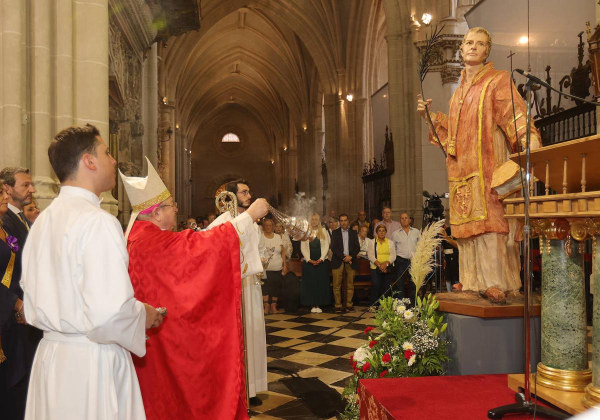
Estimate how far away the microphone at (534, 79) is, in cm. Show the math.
Edges: (514, 69), (550, 88)
True span parallel to the image plane: about 17.5 cm
Apparent span = sqrt((550 - 514)^2 + (88 - 69)^2) = 41 px
Focal length: about 520 px
Distance from the camera = focal length * true span / apparent span = 520 * 17.5 / 41 = 222.0 cm
